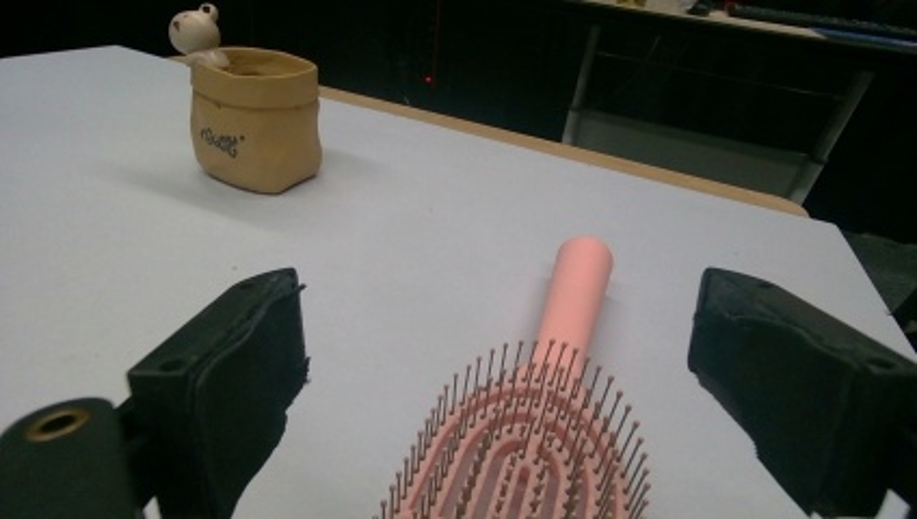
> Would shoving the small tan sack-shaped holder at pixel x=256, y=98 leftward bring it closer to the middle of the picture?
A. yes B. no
B.
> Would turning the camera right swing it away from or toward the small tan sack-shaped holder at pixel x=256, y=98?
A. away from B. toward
A.
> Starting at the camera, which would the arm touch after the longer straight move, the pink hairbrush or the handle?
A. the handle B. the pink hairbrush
A.
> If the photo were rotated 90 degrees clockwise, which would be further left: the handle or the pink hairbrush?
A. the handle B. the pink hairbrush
B.
